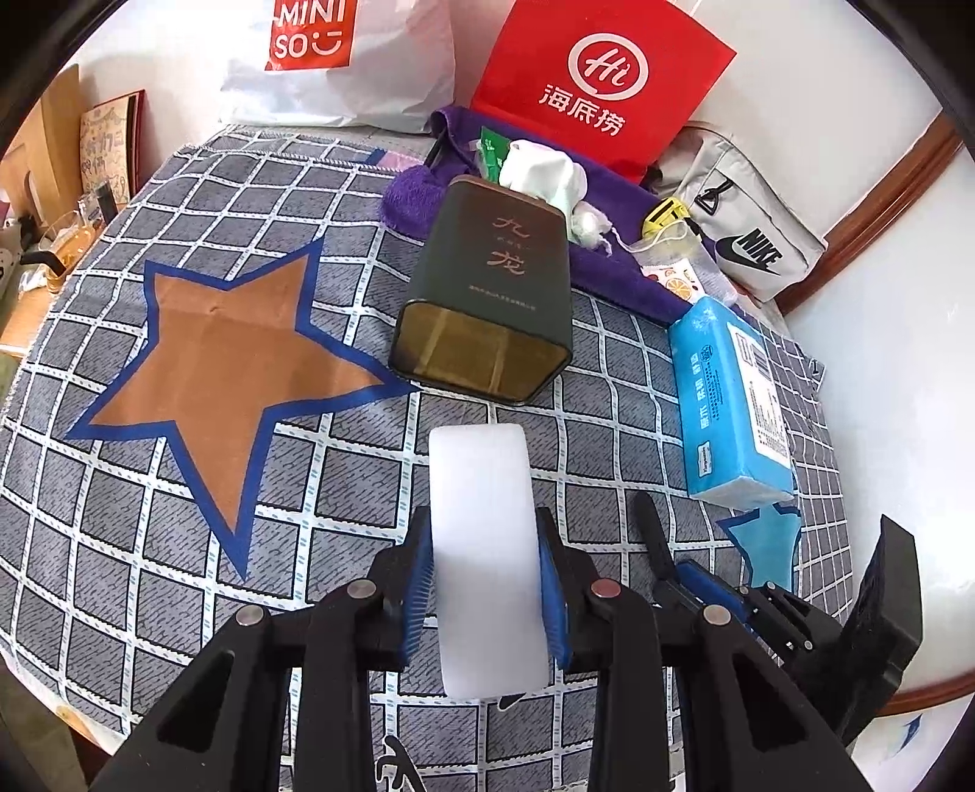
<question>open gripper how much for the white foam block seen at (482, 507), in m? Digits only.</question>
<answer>0.028</answer>
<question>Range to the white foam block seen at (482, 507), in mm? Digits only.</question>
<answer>99</answer>
